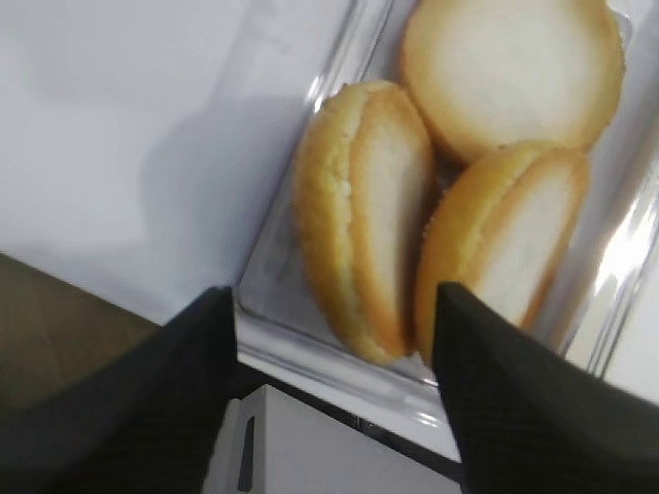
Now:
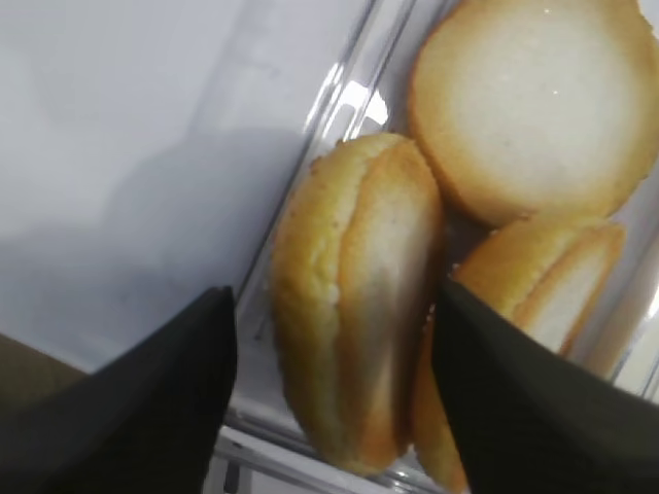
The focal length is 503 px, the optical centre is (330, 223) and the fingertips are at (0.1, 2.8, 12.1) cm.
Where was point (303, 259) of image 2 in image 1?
[321, 161]
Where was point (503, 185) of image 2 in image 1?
[484, 134]
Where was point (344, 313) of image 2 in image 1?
[356, 206]
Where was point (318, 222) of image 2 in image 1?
[331, 135]
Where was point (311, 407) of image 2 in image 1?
[330, 281]
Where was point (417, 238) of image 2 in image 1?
[412, 172]
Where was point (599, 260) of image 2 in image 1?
[566, 182]
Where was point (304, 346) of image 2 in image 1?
[324, 231]
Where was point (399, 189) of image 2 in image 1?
[395, 126]
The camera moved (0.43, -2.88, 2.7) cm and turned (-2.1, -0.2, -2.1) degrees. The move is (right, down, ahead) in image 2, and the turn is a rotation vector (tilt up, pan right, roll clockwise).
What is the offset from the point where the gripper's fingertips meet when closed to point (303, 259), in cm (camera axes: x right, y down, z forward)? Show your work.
Same point in image 1: (321, 161)
Lens distortion: small
With the camera's turn undone = (321, 161) rotated by (2.1, 0.2, 2.1) degrees = (325, 142)
Disparity in y = 142 − 259 = -117 px
Pixels from centre = 142 − 223 = -81 px
Depth = (focal length × move down − pixels from centre × move ahead) ÷ disparity = (503 × (-2.88) − (-81) × 2.7) ÷ (-117) = (-1448.64 − (-218.7)) ÷ (-117) = -1229.94 ÷ (-117) = 10.5 cm
Right of the camera = (x − centre x) × depth ÷ focal length = (303 − 330) × 10.5 ÷ 503 = -0.6 cm
Down from the camera = (y − centre y) × depth ÷ focal length = (259 − 223) × 10.5 ÷ 503 = 0.8 cm
Offset = (right, down, depth) − fingertips = (-0.6, 0.8, 10.5) − (0.1, 2.8, 12.1) = (-0.7, -2.0, -1.6) cm
Would closing now pinch that exact spot? no
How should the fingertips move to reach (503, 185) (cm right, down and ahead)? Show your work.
Same point in image 1: (484, 134)
Lens distortion: small
With the camera's turn undone = (484, 134) rotated by (2.1, 0.2, 2.1) degrees = (491, 121)
Disparity in y = 121 − 185 = -64 px
Pixels from centre = 121 − 223 = -102 px
Depth = (focal length × move down − pixels from centre × move ahead) ÷ disparity = (503 × (-2.88) − (-102) × 2.7) ÷ (-64) = (-1448.64 − (-275.4)) ÷ (-64) = -1173.24 ÷ (-64) = 18.3 cm
Right of the camera = (x − centre x) × depth ÷ focal length = (503 − 330) × 18.3 ÷ 503 = 6.3 cm
Down from the camera = (y − centre y) × depth ÷ focal length = (185 − 223) × 18.3 ÷ 503 = -1.4 cm
Offset = (right, down, depth) − fingertips = (6.3, -1.4, 18.3) − (0.1, 2.8, 12.1) = (6.2, -4.2, 6.2) cm
Would closing now pinch that exact spot? no
